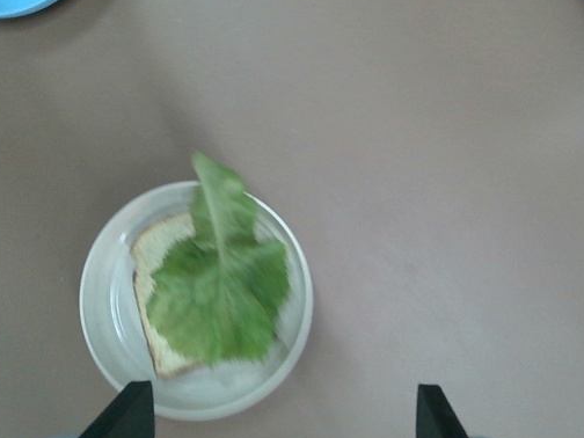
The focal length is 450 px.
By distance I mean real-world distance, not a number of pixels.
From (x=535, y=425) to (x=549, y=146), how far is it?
0.824 feet

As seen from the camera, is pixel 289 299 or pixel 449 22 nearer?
pixel 289 299

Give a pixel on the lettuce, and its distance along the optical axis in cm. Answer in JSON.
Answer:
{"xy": [220, 285], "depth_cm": 38.4}

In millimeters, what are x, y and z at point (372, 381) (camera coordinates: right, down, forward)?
(71, 144, 388)

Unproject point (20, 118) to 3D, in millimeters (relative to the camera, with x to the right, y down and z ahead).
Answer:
(-257, -95, 442)

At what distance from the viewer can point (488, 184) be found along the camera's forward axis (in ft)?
1.316

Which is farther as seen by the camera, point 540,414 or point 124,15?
point 124,15

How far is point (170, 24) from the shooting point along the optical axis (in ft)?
1.453

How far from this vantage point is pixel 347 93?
42.2 centimetres

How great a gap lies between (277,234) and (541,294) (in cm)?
24.2

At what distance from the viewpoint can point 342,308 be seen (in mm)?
398

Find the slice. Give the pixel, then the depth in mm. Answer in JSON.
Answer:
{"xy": [158, 257], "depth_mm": 397}

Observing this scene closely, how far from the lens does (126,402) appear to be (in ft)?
0.440

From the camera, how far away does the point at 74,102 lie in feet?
1.443

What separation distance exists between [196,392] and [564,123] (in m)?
0.412

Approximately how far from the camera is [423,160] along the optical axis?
1.340 feet

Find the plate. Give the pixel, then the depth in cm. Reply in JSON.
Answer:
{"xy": [102, 335], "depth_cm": 39.2}

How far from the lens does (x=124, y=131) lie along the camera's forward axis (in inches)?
17.04

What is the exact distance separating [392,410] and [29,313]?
339 mm
